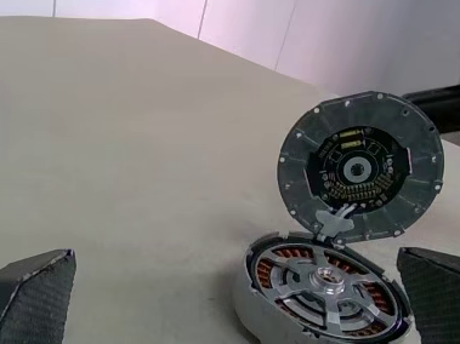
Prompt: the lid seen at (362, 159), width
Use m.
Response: Around 0.089 meters, I'd say.

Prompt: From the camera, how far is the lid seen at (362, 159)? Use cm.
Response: It's 27.1 centimeters away.

